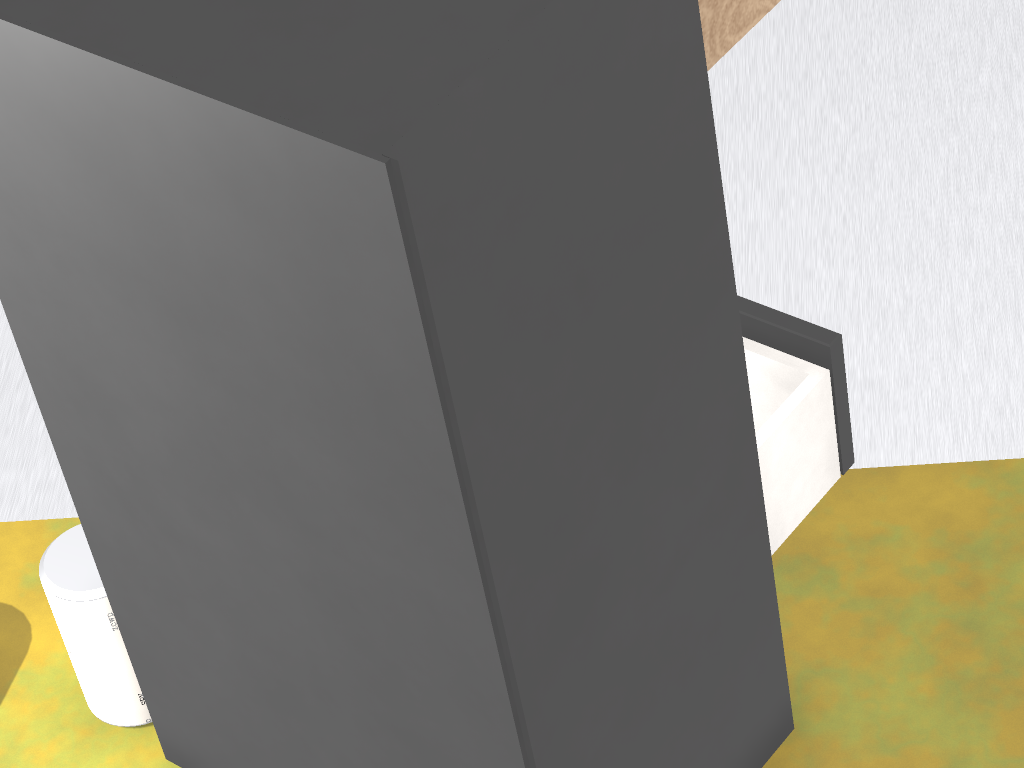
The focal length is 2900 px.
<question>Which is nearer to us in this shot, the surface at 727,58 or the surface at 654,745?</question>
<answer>The surface at 654,745.</answer>
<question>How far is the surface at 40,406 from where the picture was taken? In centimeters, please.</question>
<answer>Approx. 156cm.</answer>
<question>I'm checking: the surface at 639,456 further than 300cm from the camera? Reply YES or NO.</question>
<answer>NO.</answer>
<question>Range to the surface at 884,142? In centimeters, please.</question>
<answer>Approx. 328cm.</answer>
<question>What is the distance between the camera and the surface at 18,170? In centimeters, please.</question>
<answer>Approx. 141cm.</answer>
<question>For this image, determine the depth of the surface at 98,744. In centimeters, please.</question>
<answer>Approx. 177cm.</answer>
